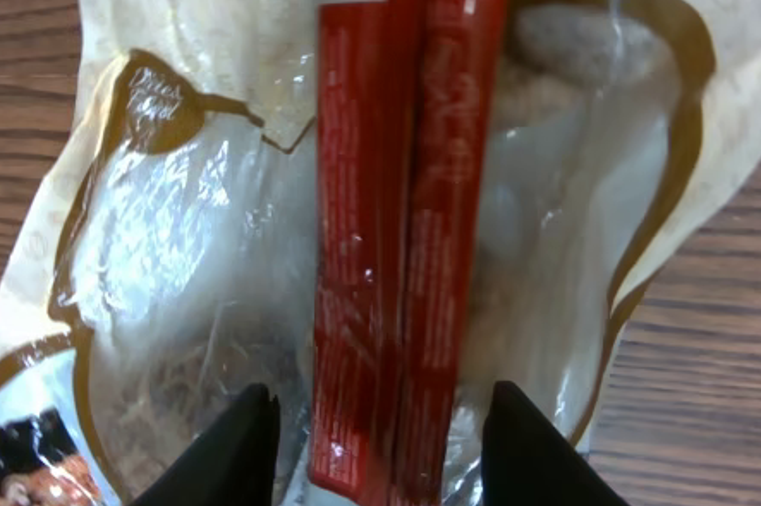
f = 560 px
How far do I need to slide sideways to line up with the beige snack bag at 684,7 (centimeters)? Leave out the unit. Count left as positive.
-5.9
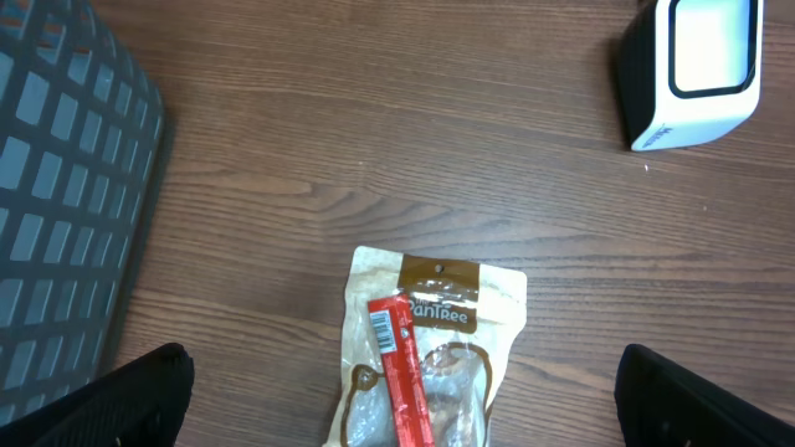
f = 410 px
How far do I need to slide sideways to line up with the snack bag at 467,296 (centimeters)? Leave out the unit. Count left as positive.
-5.8
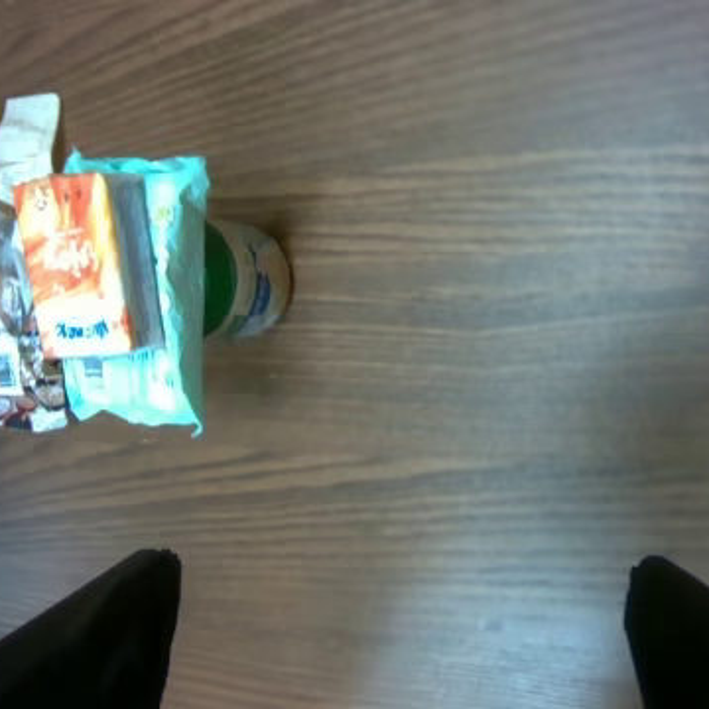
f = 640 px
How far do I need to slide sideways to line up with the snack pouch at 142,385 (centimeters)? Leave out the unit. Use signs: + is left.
12.4
